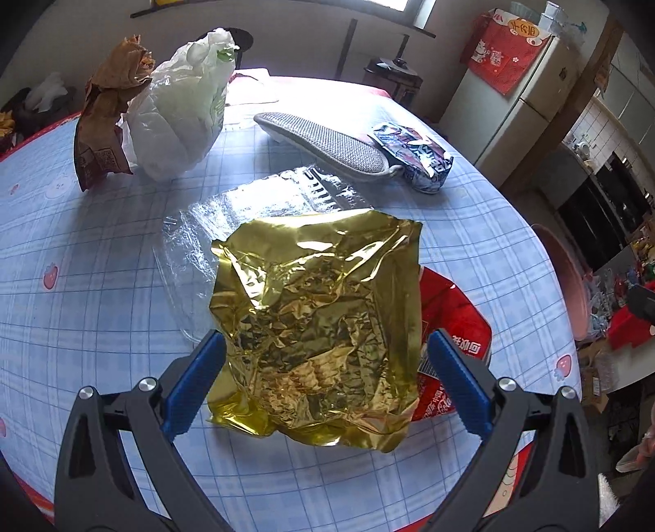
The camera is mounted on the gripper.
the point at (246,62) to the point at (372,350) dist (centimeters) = 133
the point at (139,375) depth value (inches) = 5
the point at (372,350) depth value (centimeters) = 11
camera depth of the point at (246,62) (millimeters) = 880
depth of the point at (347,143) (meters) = 0.26
